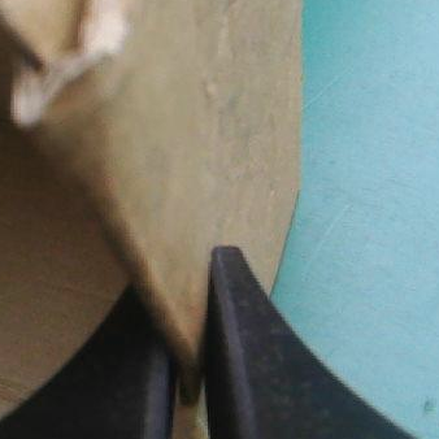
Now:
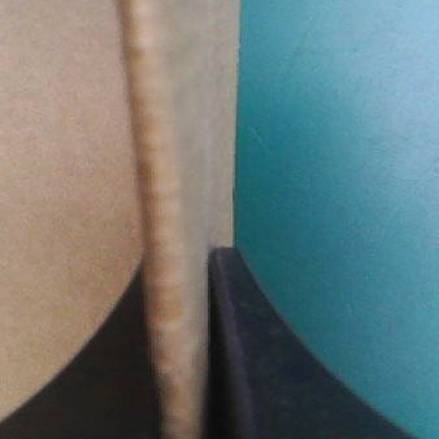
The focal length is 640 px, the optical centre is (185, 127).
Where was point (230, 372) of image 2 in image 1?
on the gripper
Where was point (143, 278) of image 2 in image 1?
on the gripper
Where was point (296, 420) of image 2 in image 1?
on the gripper
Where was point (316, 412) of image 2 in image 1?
on the gripper
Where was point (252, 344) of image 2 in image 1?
on the gripper
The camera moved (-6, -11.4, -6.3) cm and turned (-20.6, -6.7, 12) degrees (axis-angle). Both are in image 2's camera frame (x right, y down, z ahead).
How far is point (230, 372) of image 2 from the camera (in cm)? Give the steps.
In image 1: it moves with the camera, so can't triangulate
Depth ≈ 8.0 cm
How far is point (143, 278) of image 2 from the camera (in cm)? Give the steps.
In image 1: it moves with the camera, so can't triangulate
Depth ≈ 10.4 cm
